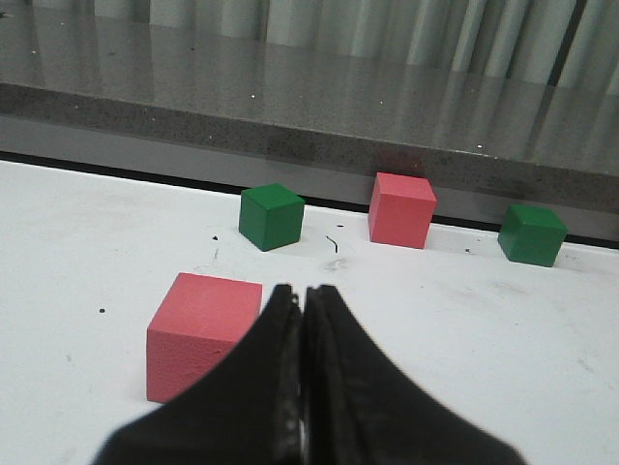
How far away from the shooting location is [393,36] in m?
1.13

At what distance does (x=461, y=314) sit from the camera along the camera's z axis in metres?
0.43

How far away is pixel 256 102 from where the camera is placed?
2.054ft

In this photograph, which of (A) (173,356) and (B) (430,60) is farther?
(B) (430,60)

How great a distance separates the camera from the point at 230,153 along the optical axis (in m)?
0.57

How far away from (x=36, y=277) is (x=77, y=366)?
116mm

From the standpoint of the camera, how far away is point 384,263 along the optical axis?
1.607 feet

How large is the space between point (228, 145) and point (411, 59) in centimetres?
70.1

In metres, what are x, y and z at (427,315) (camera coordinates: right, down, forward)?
(0.105, 0.093, 0.423)

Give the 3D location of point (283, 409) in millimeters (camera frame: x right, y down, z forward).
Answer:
(-4, 27, 65)

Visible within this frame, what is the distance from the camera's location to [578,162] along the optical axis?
572mm

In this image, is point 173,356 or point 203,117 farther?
point 203,117

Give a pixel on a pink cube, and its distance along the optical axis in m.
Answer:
[401, 209], 0.506 m

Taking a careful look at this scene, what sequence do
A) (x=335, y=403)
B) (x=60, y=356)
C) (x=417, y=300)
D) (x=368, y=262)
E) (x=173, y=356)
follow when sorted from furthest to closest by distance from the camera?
(x=368, y=262), (x=417, y=300), (x=60, y=356), (x=173, y=356), (x=335, y=403)

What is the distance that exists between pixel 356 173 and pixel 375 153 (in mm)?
35

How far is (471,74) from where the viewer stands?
1.11 m

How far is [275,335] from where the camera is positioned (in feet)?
0.29

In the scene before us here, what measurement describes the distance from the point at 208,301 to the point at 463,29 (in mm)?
1008
